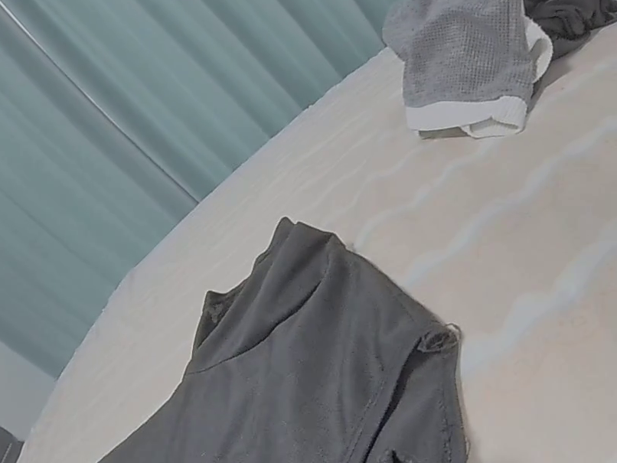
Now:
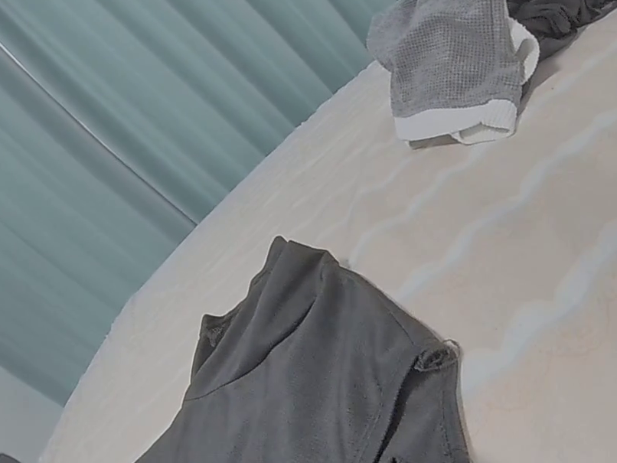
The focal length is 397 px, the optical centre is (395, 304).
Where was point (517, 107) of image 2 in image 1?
[527, 104]
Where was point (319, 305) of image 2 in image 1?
[325, 286]
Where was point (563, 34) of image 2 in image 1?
[576, 35]
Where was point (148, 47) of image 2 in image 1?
[159, 22]
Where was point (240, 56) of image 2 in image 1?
[251, 35]
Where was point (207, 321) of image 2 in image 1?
[210, 297]
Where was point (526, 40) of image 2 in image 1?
[540, 40]
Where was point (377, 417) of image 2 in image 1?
[379, 393]
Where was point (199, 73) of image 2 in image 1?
[209, 51]
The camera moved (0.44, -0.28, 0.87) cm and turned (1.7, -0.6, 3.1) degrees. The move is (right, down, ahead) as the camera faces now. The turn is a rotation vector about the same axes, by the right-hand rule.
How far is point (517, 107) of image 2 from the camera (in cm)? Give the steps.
Match in image 1: (527, 104)
Lens distortion: too large to triangulate
Estimated depth: about 26.3 cm
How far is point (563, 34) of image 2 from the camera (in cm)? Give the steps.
Match in image 1: (576, 35)
Lens distortion: too large to triangulate
Estimated depth: about 29.6 cm
